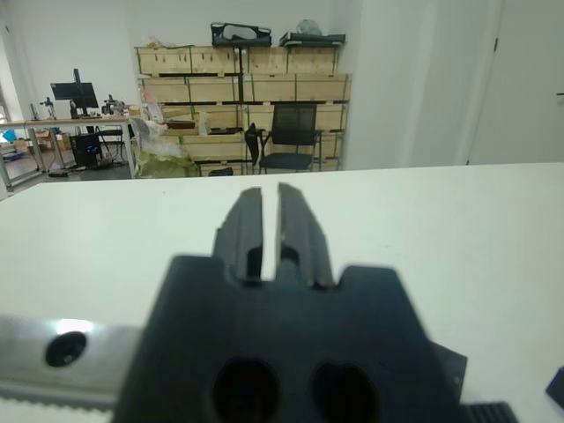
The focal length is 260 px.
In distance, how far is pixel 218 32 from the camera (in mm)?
2455

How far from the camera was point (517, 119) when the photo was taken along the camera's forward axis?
2054mm

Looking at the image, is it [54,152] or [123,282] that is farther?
[54,152]

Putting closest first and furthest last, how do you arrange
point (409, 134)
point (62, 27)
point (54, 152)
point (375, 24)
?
point (375, 24) < point (409, 134) < point (62, 27) < point (54, 152)

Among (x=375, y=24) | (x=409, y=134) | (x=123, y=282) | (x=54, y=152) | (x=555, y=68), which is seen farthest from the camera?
(x=54, y=152)

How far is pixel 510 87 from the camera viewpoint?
6.867 feet

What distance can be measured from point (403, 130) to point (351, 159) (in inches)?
22.30

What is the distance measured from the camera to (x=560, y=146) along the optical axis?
1.722 meters

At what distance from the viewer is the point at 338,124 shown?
272.1 centimetres

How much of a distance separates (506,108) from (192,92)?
9.240 feet

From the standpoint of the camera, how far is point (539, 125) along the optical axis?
73.57 inches

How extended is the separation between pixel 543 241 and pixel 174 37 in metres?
3.357

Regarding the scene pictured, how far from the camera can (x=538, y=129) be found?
1883mm

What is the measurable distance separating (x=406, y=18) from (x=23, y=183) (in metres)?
4.415

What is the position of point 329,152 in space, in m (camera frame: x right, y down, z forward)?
(0.653, -0.657, 2.818)

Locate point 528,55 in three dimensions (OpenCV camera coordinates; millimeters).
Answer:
(2013, -1230, 1912)

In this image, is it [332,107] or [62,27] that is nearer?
[332,107]

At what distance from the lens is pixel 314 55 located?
104.10 inches

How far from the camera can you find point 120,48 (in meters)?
3.185

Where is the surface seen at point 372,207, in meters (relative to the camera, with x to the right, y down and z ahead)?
(0.174, -0.010, 0.438)

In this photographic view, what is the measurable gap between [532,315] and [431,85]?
2.903m

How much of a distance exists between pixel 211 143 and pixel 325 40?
1.519 m

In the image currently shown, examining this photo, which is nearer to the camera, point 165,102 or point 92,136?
point 165,102
